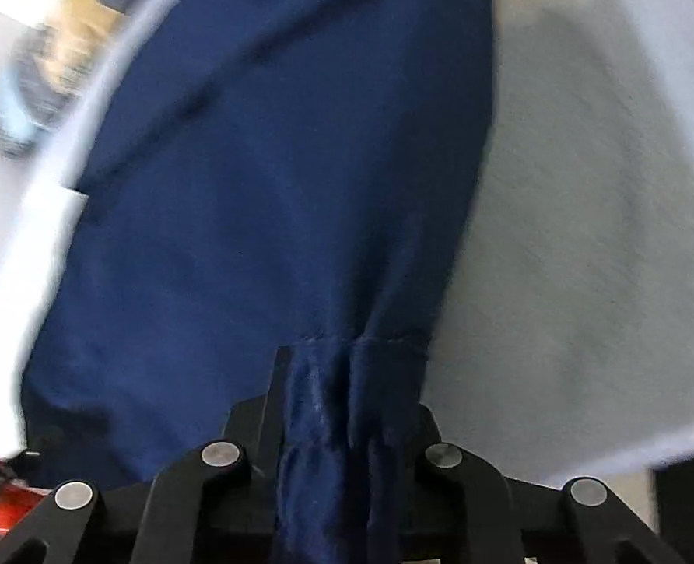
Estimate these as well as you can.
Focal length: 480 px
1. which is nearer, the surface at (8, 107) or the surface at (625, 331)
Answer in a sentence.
Of the surface at (625, 331) and the surface at (8, 107), the one nearer the lens is the surface at (625, 331).
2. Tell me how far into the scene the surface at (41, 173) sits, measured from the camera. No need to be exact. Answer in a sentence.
In this image, the depth of the surface at (41, 173) is roughly 947 mm.
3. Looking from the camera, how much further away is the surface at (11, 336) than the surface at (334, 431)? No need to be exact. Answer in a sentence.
Compared with the surface at (334, 431), the surface at (11, 336) is farther from the lens by 653 mm.
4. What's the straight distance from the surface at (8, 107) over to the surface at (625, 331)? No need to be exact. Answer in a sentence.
The vector from the surface at (8, 107) to the surface at (625, 331) has a length of 1367 mm.
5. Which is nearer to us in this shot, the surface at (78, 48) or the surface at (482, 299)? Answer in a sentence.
Between the surface at (78, 48) and the surface at (482, 299), the one closer to the camera is the surface at (482, 299).
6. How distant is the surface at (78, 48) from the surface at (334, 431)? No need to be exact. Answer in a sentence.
The surface at (78, 48) lies at a distance from the surface at (334, 431) of about 1102 mm.
